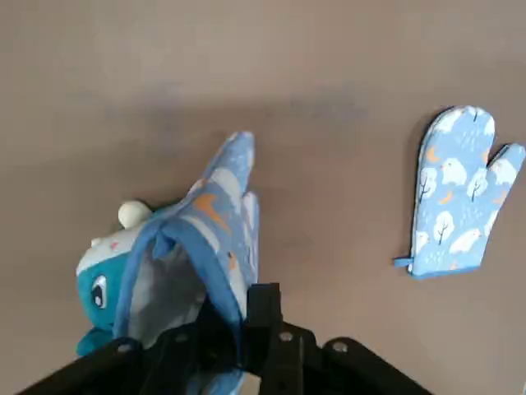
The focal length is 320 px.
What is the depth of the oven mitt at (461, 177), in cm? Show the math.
Physical span ≈ 25.6 cm
Edges: (420, 277), (488, 113)
Span in pixels = √((488 − 420)² + (277 − 113)²) = 178 px
Distance = focal length × physical span / span in pixels = 320 × 25.6 / 178 = 46.0 cm
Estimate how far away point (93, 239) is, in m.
0.398
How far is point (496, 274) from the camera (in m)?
0.557
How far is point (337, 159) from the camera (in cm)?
42.3
